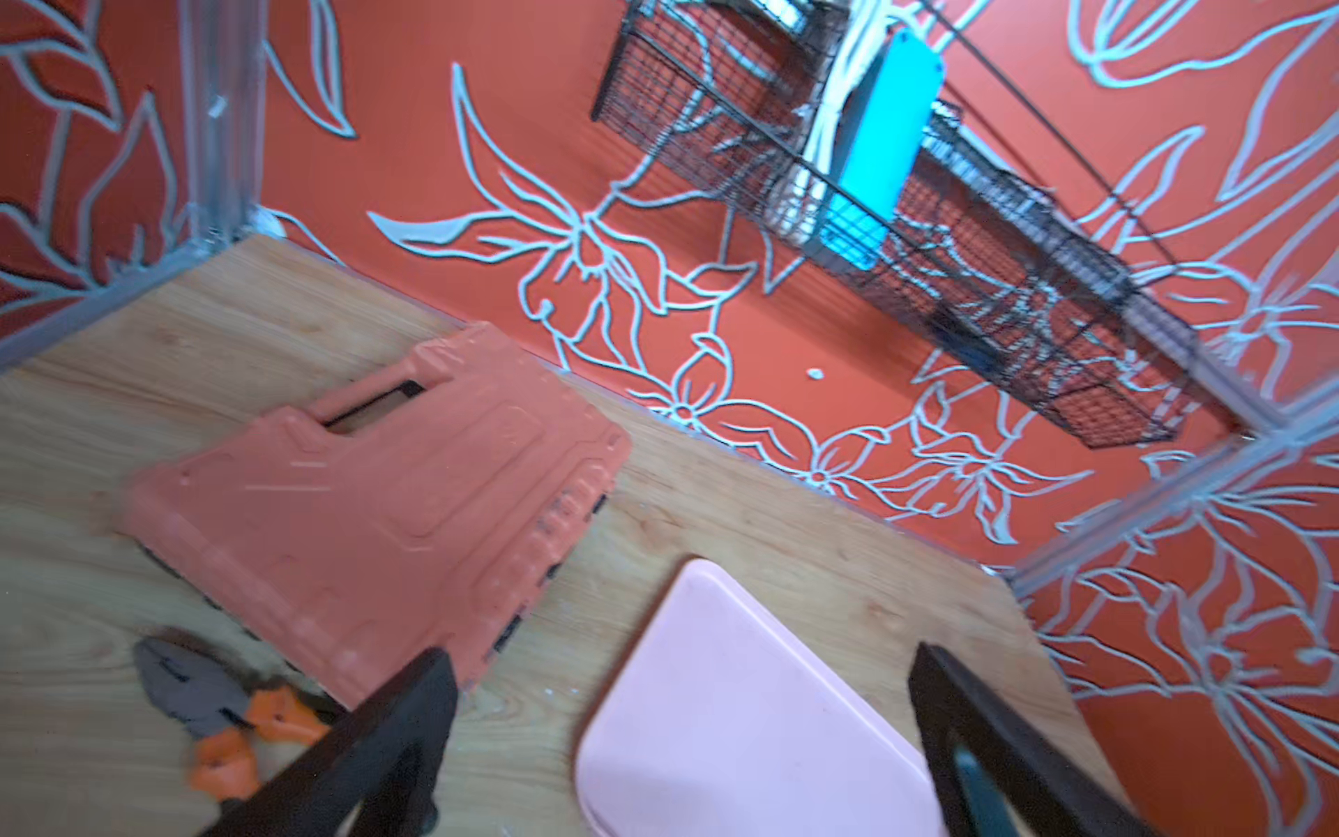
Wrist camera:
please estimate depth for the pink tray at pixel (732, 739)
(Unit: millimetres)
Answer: 359mm
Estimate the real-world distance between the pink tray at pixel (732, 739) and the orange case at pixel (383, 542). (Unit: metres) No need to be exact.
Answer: 0.28m
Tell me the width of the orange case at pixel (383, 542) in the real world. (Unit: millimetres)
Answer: 194mm
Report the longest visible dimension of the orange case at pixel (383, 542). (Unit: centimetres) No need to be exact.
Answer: 27cm
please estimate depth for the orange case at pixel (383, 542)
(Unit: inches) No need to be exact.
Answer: 11in
